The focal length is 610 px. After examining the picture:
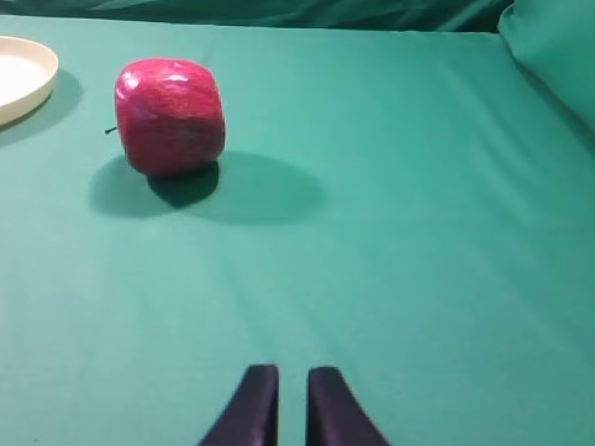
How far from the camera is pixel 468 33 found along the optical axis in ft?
2.204

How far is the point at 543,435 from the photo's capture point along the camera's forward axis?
0.879ft

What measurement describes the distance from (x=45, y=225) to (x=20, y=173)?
0.070 meters

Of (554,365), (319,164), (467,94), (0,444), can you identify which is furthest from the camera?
(467,94)

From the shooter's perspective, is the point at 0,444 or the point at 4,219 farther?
the point at 4,219

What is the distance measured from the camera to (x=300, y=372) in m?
0.293

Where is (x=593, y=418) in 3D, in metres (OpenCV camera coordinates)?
(0.132, 0.088, 0.276)

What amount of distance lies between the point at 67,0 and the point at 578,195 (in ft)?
1.957

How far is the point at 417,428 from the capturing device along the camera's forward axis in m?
0.270

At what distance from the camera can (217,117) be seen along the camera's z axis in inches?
15.79

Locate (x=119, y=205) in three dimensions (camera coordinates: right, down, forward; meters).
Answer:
(-0.118, -0.011, 0.403)

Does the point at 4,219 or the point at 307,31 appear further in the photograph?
the point at 307,31

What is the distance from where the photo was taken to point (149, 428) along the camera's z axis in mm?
267

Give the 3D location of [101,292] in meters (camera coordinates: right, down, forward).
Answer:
(-0.108, 0.038, 0.335)

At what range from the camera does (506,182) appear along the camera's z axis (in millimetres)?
432

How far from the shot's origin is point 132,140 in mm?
388

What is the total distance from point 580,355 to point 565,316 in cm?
2.7

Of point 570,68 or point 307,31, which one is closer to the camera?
point 570,68

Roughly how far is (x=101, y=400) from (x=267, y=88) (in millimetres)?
350

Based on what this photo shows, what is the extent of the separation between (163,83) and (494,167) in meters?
0.241

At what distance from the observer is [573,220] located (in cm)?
39.7

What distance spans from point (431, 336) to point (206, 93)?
20.7 centimetres

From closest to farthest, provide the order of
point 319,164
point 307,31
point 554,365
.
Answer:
point 554,365 < point 319,164 < point 307,31
